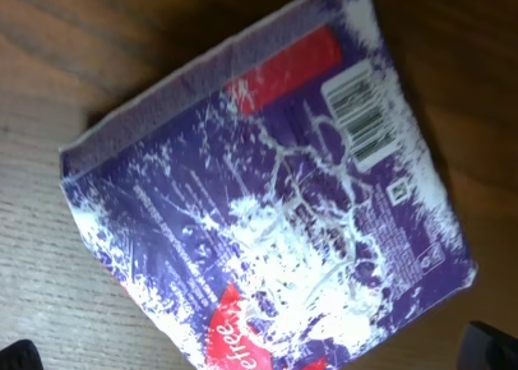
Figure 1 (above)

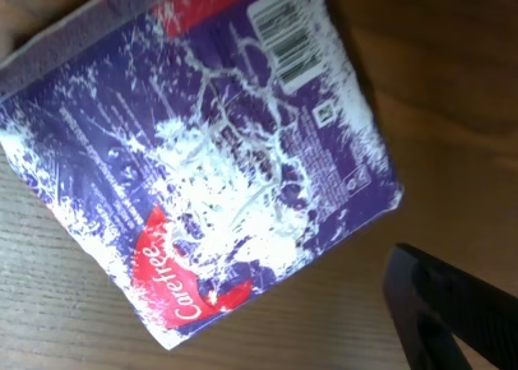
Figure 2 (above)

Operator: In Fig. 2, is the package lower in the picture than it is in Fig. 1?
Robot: no
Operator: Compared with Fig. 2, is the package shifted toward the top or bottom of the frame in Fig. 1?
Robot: bottom
